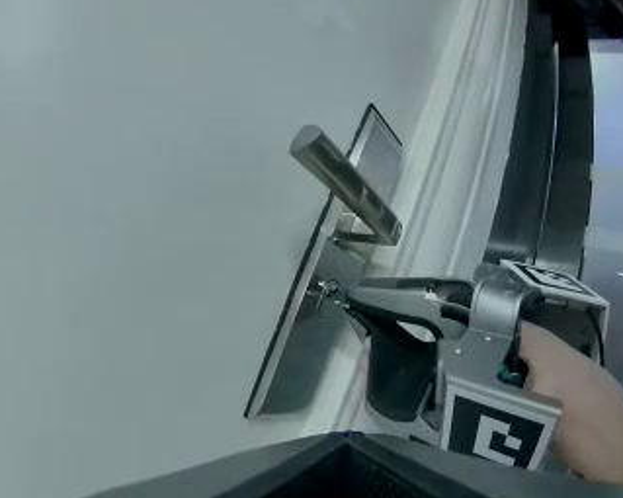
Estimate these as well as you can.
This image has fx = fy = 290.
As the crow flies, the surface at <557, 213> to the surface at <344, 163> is 65.5cm.
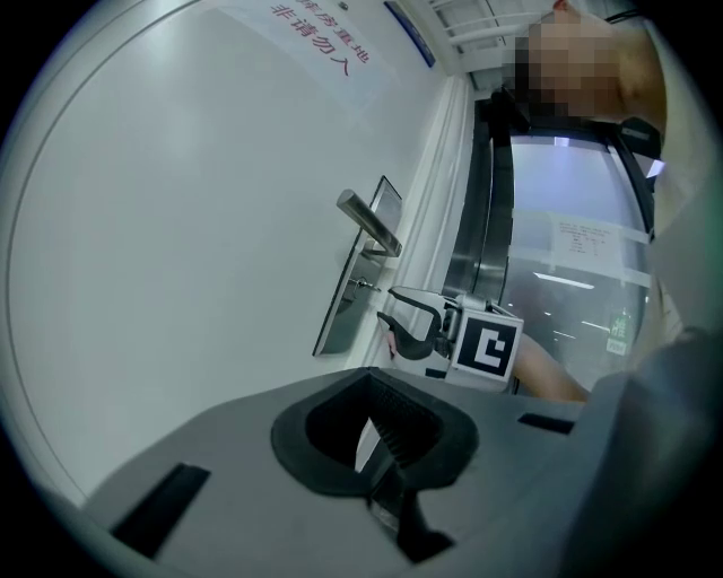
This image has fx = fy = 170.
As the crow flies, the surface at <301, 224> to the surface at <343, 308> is 14.2cm.
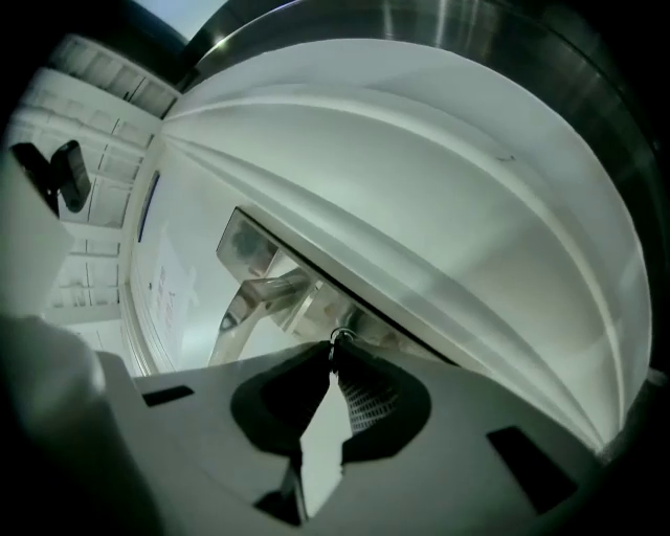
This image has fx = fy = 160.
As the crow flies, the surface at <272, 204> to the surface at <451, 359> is 19.4cm.
